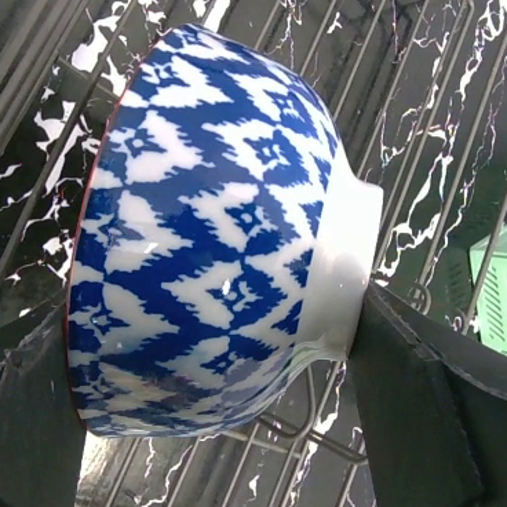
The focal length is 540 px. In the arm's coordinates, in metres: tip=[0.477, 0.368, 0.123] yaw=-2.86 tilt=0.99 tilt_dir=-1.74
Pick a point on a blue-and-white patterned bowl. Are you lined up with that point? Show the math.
Blue-and-white patterned bowl: pixel (226, 241)
Spot straight below the gripper: (223, 286)
Error right in the picture ≈ -0.023 m
Error up in the picture ≈ 0.015 m
Picture right, in the arm's axes = (cos(yaw), sin(yaw)) = (cos(-2.86), sin(-2.86)) = (-0.961, -0.278)
Picture up, in the arm's axes = (-sin(yaw), cos(yaw)) = (0.278, -0.961)
Move = error right × picture right + error up × picture up = -0.023 × (-0.961, -0.278) + 0.015 × (0.278, -0.961) = (0.026, -0.008) m
Target = tip + move = (0.477, 0.368) + (0.026, -0.008) = (0.503, 0.360) m
Distance to move = √(0.026² + (-0.008)²) = 0.027 m
Lined up (within 0.02 m)? 0.027 ≥ 0.02, so no
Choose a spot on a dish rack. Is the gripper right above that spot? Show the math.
Dish rack: pixel (287, 476)
Spot straight below the gripper: (223, 286)
Error right in the picture ≈ 0.120 m
Error up in the picture ≈ -0.136 m
Picture right, in the arm's axes = (cos(yaw), sin(yaw)) = (cos(-2.86), sin(-2.86)) = (-0.961, -0.278)
Picture up, in the arm's axes = (-sin(yaw), cos(yaw)) = (0.278, -0.961)
Move = error right × picture right + error up × picture up = 0.120 × (-0.961, -0.278) + (-0.136) × (0.278, -0.961) = (-0.153, 0.097) m
Target = tip + move = (0.477, 0.368) + (-0.153, 0.097) = (0.324, 0.465) m
Distance to move = √((-0.153)² + 0.097²) = 0.181 m
Lined up (within 0.02 m)? 0.181 ≥ 0.02, so no
